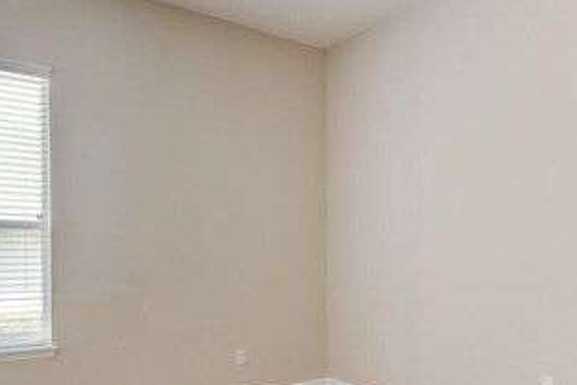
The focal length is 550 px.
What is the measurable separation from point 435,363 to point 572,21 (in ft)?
7.41

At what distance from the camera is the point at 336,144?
476cm

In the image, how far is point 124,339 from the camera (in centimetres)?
370

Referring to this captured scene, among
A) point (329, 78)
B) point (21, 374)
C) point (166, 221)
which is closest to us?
point (21, 374)

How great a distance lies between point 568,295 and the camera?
2949 millimetres

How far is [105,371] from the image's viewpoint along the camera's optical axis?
360 centimetres

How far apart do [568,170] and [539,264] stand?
55 centimetres

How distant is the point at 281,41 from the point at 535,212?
251 cm

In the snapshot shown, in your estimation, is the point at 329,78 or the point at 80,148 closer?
the point at 80,148

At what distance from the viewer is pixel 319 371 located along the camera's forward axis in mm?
4588

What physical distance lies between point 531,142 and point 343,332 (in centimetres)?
216

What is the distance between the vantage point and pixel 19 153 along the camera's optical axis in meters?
3.49

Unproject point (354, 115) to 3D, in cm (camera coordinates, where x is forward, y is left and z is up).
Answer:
(460, -55, 61)

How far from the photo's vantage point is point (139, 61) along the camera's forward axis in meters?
3.99

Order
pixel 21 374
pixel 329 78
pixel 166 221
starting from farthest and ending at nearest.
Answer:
pixel 329 78
pixel 166 221
pixel 21 374

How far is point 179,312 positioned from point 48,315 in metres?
0.87

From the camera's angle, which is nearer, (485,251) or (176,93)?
(485,251)

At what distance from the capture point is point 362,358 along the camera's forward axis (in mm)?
4300

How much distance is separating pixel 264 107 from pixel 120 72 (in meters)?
1.14

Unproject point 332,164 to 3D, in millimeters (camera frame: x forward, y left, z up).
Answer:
(4780, -386, 214)

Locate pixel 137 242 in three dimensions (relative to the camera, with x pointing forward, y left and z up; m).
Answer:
(3.83, 1.03, -0.36)

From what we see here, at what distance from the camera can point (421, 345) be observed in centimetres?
381

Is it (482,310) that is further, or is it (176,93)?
(176,93)
